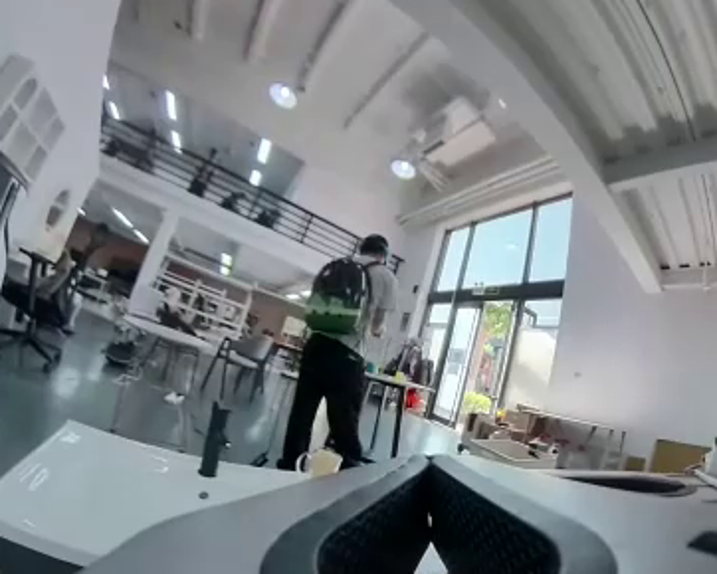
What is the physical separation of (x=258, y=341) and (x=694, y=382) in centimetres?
462.8

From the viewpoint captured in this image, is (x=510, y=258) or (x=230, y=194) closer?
(x=510, y=258)

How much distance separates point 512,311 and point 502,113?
366.3 cm

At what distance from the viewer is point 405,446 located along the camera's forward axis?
311.2cm

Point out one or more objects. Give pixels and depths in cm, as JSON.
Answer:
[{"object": "cup", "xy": [319, 460], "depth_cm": 71.7}]

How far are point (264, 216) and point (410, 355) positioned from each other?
4.319m

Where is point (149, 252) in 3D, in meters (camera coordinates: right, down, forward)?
(-4.011, -0.681, 5.392)

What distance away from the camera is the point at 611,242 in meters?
3.149

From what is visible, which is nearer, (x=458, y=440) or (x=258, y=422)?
(x=258, y=422)

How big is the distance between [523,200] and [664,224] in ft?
11.362

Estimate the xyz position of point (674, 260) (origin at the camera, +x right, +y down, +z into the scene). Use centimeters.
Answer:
(339.4, -35.8, 215.7)

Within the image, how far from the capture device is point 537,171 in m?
4.558

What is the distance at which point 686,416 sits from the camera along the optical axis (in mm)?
1724

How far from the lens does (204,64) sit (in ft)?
18.718

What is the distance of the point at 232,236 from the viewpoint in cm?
610.4

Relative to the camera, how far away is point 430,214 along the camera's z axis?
283.45 inches

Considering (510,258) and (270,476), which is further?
(510,258)

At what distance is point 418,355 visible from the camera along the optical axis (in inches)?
229.92
